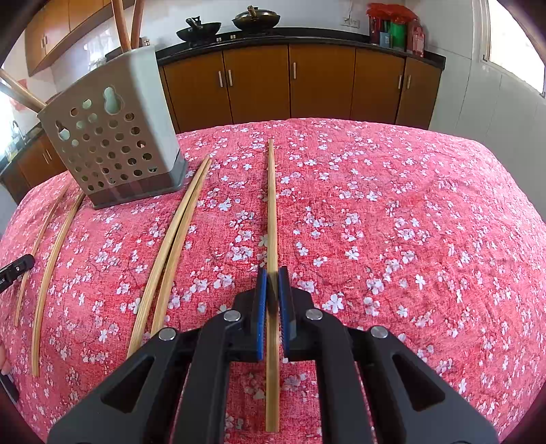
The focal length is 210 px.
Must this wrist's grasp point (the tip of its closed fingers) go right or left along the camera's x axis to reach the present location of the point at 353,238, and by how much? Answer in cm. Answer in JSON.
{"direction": "right", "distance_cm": 5.9}

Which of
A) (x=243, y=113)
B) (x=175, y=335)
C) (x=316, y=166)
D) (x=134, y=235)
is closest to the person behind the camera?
(x=175, y=335)

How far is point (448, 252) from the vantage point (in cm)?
12.9

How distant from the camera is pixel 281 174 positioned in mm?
202

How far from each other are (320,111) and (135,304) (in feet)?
4.702

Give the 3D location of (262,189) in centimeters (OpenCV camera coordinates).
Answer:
(-0.9, -2.9, 18.8)

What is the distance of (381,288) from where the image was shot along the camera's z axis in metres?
0.119

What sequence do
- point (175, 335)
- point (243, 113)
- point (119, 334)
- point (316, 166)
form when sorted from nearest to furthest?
point (175, 335), point (119, 334), point (316, 166), point (243, 113)

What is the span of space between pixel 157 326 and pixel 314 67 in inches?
54.13

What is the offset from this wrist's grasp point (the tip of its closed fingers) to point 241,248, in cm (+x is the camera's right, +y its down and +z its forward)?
(-2.3, -1.8, 1.8)

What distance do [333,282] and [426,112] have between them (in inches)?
71.06

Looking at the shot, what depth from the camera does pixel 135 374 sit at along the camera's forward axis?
4.2 cm

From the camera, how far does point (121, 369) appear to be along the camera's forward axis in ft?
0.134

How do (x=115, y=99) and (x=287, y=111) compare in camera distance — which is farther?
(x=287, y=111)

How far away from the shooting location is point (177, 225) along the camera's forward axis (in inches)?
6.29

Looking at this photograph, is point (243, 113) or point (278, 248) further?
point (243, 113)

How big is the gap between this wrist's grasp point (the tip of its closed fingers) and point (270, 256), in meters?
0.016

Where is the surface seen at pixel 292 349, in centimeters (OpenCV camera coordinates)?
(0.7, 4.3, 6.1)

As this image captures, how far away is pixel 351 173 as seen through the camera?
0.656 ft

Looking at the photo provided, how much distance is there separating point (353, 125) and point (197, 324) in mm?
315

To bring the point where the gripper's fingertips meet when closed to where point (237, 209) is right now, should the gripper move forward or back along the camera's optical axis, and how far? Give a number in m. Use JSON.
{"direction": "forward", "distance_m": 0.043}

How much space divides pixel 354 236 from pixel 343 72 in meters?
1.332

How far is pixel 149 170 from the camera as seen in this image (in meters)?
0.174

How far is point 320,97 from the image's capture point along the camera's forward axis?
3.796 feet

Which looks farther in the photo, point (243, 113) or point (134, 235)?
point (243, 113)

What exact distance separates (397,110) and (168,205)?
5.370ft

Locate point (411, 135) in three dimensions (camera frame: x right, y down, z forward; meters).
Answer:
(0.228, -0.142, 0.270)
